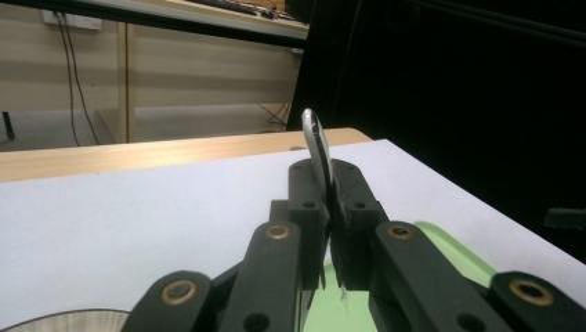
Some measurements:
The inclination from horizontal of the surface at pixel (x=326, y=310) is 2°.
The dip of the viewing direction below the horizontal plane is 31°.
